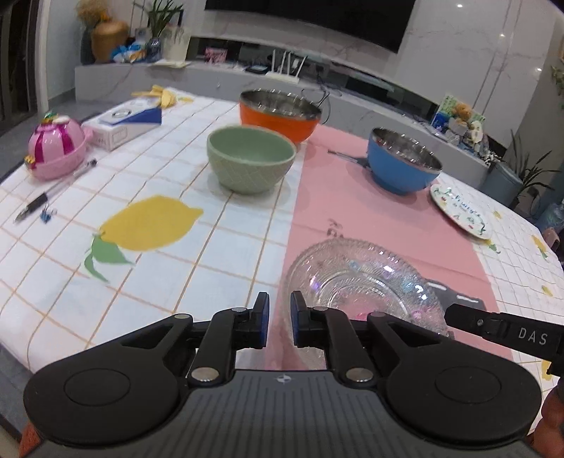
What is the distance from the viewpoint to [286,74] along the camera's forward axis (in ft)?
4.565

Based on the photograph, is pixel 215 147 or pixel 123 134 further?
pixel 123 134

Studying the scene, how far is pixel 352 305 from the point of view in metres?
0.201

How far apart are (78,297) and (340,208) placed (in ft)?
0.933

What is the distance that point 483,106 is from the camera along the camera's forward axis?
49.98 inches

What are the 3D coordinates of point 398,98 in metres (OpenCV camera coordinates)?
(0.757, -0.906, 1.447)

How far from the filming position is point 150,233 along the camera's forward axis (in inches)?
8.46

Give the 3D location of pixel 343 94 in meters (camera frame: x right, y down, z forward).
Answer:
(0.364, -0.852, 1.394)

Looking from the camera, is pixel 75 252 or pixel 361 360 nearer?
pixel 361 360

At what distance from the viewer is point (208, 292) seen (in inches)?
7.47

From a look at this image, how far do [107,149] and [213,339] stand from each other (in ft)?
1.122

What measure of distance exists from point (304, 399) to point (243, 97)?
0.394 m

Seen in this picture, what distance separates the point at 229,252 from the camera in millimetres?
223

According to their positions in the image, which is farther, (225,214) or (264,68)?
(264,68)

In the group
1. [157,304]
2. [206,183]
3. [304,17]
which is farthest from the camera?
[304,17]

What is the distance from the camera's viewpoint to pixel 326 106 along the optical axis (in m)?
1.350

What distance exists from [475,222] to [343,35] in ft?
4.769

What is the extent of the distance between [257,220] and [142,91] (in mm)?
1686

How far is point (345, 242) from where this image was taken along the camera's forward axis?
0.231m

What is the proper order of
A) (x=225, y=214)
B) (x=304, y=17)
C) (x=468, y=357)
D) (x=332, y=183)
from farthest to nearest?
(x=304, y=17) → (x=332, y=183) → (x=225, y=214) → (x=468, y=357)

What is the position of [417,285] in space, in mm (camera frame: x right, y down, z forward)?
(121, 44, 215)

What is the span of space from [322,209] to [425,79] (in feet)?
5.374

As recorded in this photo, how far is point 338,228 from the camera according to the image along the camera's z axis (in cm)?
28.0
